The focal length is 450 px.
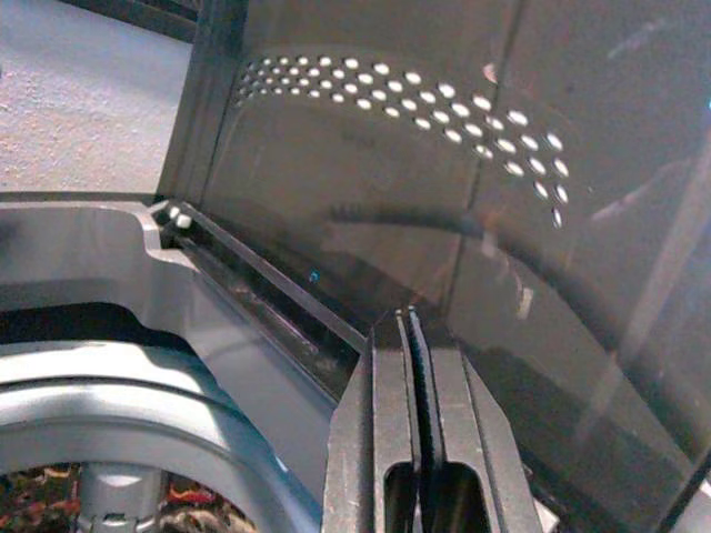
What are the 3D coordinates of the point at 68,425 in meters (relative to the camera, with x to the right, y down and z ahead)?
(-0.243, 0.138, 0.374)

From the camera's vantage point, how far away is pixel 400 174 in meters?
0.24

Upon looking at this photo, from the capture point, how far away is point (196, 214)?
37.0 cm

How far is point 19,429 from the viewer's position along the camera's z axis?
1.173ft

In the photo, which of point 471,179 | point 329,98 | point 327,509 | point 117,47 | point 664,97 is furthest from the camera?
point 117,47

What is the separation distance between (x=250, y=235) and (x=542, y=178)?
0.22 metres

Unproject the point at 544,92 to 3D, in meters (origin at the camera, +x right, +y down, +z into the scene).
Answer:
(0.078, -0.070, 0.185)

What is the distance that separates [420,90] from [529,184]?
83 mm

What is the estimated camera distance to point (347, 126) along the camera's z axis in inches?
10.71

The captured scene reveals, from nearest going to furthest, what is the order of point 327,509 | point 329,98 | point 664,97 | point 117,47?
point 327,509
point 664,97
point 329,98
point 117,47

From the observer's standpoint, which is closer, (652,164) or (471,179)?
(652,164)

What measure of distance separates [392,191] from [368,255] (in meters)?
0.04

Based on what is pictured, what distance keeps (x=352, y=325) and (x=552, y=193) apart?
0.12 meters

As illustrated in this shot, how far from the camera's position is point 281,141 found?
0.31m

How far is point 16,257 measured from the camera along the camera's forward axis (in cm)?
34.4

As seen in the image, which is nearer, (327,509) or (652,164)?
(327,509)

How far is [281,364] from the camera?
0.798ft

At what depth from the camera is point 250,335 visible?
0.877 feet

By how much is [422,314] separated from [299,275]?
202 millimetres

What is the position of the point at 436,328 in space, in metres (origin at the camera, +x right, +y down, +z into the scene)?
(0.016, 0.014, 0.092)

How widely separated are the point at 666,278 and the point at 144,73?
1.833 feet

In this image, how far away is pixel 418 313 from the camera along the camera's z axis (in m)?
0.10

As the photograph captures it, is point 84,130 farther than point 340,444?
Yes
